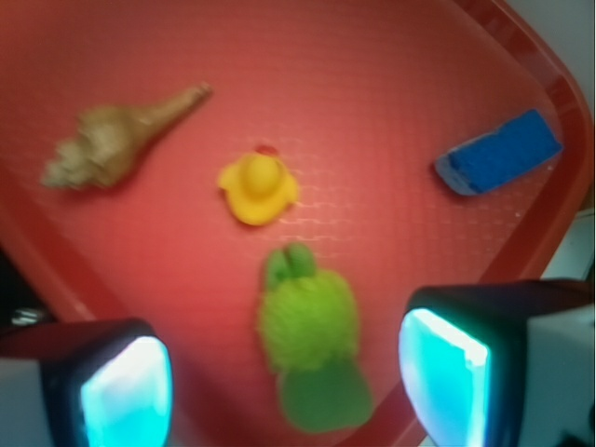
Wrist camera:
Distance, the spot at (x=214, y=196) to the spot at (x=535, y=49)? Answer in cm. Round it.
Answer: 23 cm
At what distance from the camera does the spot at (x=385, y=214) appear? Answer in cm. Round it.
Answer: 16 cm
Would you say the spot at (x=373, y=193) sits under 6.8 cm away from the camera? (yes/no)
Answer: No
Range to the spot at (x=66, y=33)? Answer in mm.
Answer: 152 mm
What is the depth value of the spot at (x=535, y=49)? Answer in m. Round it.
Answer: 0.18 m
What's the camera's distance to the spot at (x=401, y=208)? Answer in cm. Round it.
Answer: 16 cm
